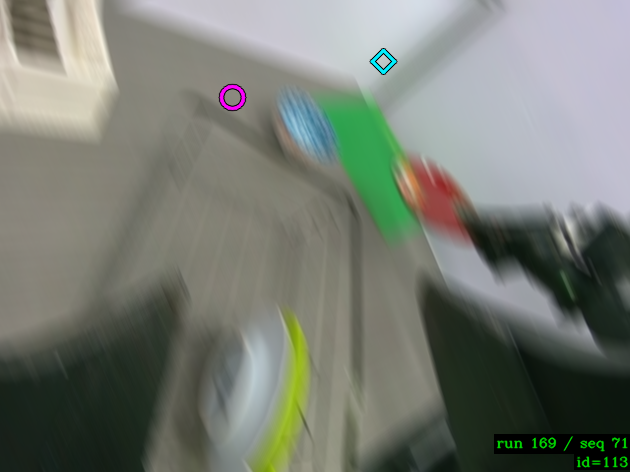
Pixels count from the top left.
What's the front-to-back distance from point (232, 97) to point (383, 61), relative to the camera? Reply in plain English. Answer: From the viewpoint, point (383, 61) is farther than point (232, 97) by approximately 25.7cm.
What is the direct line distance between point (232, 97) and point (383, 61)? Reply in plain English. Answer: The actual distance between point (232, 97) and point (383, 61) is close to 42.5cm.
